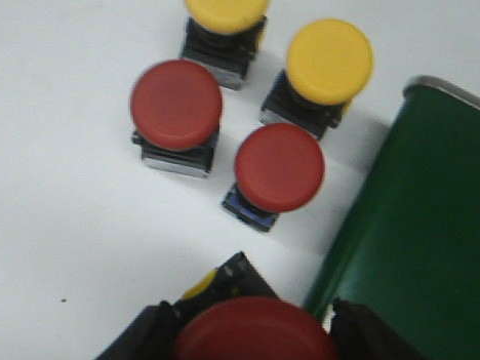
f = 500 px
- is the red button at x=175, y=105 thinner than 7 cm across
(Y/N)
- Y
- Wider than 2 cm? I mean the yellow button at x=330, y=53. (Y/N)
- Y
- Please estimate how far the red button at x=175, y=105 lies from the yellow button at x=330, y=53.
- 7.0 cm
